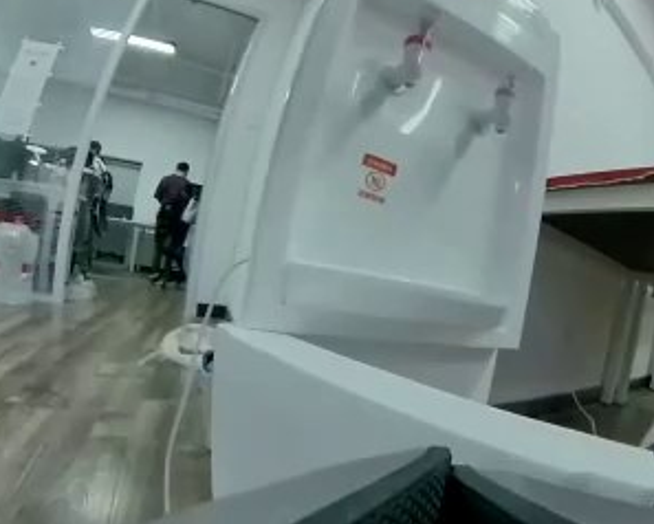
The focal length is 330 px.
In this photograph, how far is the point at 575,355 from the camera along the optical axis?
1.10 meters

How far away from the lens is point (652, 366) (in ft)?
4.29

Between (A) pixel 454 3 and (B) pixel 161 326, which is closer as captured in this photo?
(A) pixel 454 3

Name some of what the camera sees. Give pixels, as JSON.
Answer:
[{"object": "door", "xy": [379, 415]}]

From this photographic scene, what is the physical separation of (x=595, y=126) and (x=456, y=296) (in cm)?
142.6

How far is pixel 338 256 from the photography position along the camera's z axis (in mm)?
310

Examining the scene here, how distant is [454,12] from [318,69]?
168 millimetres

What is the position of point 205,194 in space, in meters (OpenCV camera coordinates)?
(-0.877, -0.482, 2.511)

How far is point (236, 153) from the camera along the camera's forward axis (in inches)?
98.80

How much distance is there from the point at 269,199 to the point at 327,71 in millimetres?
120

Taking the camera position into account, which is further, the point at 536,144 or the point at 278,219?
the point at 536,144

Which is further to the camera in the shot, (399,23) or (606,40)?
(606,40)

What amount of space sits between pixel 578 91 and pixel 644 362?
1.63 metres

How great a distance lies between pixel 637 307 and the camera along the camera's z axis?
1.17 metres

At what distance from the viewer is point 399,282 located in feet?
0.86

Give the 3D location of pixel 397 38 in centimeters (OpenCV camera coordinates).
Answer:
(5.7, -23.2, 31.5)

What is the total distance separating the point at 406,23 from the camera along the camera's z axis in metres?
0.31

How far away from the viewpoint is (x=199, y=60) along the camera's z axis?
12.745 ft
